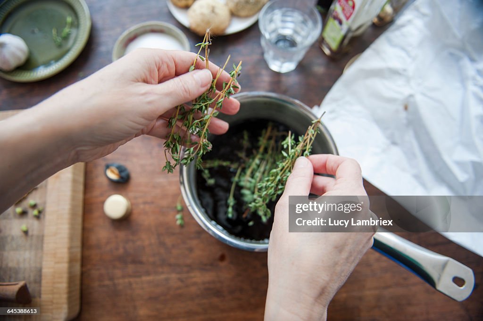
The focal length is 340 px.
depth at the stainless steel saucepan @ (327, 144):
14.0 inches
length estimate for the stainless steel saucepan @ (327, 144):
12.0 inches
